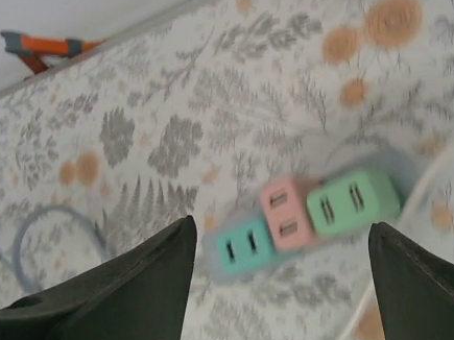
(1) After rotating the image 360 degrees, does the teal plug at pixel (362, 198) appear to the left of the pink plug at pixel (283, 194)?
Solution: no
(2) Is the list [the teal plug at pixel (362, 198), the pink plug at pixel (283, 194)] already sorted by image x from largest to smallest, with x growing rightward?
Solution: yes
